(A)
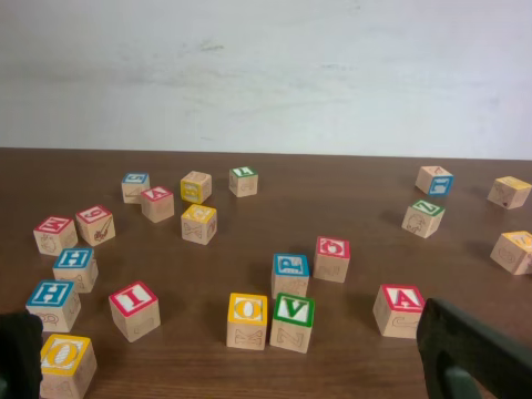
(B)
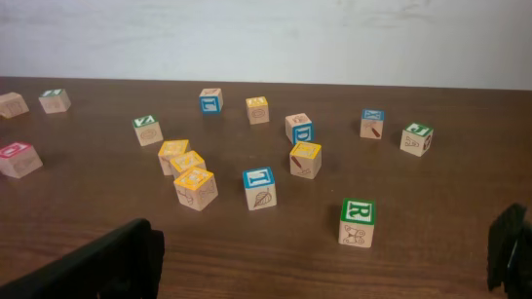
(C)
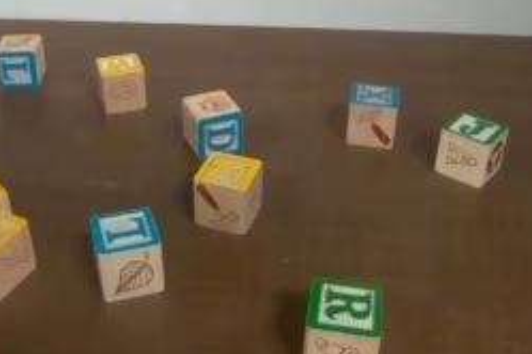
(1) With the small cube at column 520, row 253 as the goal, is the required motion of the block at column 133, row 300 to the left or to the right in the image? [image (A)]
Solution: right
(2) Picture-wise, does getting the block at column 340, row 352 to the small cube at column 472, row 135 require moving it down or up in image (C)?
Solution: up
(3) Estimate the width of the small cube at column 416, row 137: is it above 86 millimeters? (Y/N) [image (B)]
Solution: N
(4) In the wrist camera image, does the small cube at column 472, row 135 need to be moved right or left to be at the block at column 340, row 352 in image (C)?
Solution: left
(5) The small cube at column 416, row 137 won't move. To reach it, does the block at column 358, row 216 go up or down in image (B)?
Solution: up
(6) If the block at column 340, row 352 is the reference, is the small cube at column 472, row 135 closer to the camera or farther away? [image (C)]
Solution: farther
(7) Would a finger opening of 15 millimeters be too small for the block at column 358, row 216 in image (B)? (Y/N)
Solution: Y
